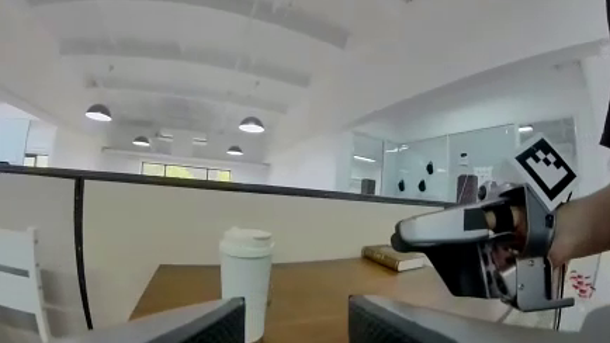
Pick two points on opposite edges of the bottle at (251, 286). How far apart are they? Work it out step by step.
True size ~ 7.4 cm
Edge pixels: (221, 284), (269, 288)
Apparent size = sqrt((269 - 221)**2 + (288 - 284)**2) = 48 px
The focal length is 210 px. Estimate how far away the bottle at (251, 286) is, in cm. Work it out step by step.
Depth = focal length * true size / apparent size = 210 * 7.4 / 48 = 32.4 cm
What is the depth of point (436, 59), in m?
1.897
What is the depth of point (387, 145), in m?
4.720
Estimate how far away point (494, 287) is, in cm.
17.1
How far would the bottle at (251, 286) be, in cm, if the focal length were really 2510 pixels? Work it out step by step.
Depth = focal length * true size / apparent size = 2510 * 7.4 / 48 = 387.0 cm
